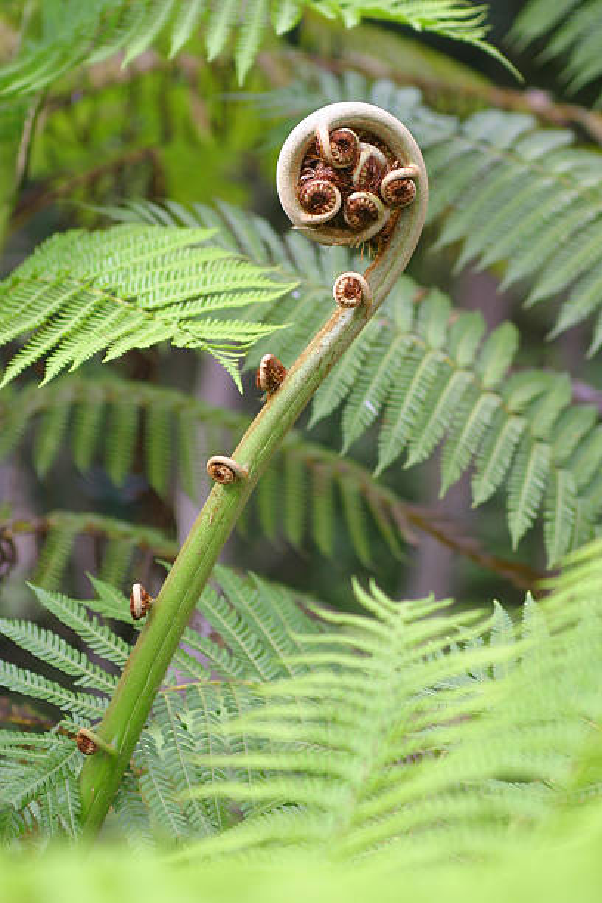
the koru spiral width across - 7 cm
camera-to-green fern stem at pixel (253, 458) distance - 55 cm
